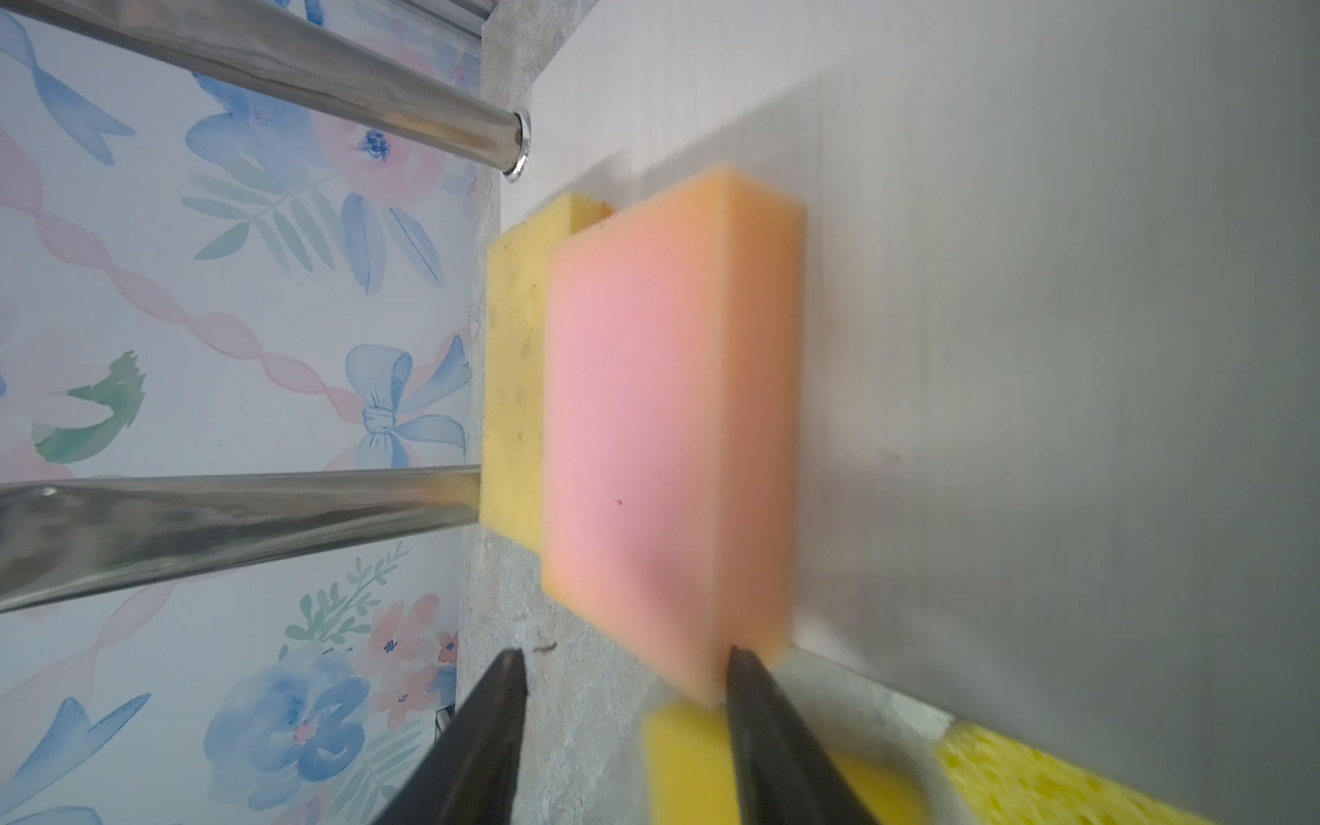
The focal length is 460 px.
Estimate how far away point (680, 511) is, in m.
0.099
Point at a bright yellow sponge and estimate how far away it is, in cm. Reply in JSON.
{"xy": [689, 757], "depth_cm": 19.3}
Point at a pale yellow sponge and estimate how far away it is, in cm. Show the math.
Location: (515, 256)
Edge pixels: (488, 528), (556, 198)
Size in pixels = √((556 - 488)² + (528 - 198)²) = 337 px
Real size ≈ 12.6 cm
Distance from the camera = focal length · real size / size in pixels = 460 · 12.6 / 337 = 17.2 cm
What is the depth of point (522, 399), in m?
0.174
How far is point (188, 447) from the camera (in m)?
0.390
